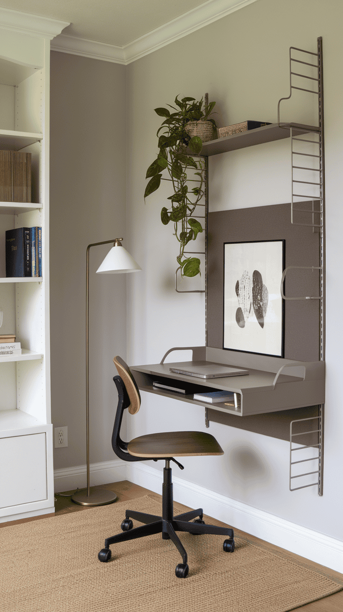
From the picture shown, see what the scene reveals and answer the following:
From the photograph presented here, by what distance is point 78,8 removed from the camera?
2.95 metres

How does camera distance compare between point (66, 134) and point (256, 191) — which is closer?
point (256, 191)

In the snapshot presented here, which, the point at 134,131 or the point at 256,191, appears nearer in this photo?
the point at 256,191

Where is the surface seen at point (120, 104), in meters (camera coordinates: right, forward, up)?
(-0.33, 3.65, 1.29)

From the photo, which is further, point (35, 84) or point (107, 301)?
point (107, 301)

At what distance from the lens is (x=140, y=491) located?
3479 millimetres

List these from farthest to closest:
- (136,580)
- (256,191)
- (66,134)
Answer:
(66,134), (256,191), (136,580)

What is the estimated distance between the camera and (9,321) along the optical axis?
3312mm

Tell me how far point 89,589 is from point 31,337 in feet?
4.54

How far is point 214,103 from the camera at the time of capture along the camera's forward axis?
2820mm

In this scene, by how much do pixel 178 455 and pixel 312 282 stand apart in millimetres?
925

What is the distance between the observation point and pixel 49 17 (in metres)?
3.03

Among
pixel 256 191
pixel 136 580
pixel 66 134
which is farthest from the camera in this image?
pixel 66 134

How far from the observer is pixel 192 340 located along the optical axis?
3191 millimetres

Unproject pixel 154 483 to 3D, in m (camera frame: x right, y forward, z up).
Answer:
(-0.10, 3.45, -1.07)

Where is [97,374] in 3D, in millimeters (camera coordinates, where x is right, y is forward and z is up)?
(-468, 3592, -430)

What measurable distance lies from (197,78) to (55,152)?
95cm

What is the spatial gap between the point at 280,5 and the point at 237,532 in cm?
250

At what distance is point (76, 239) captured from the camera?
3.49 metres

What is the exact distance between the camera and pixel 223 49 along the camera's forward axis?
115 inches

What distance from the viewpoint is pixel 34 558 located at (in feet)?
8.31

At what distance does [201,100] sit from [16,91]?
113cm

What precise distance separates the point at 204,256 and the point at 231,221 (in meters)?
0.29
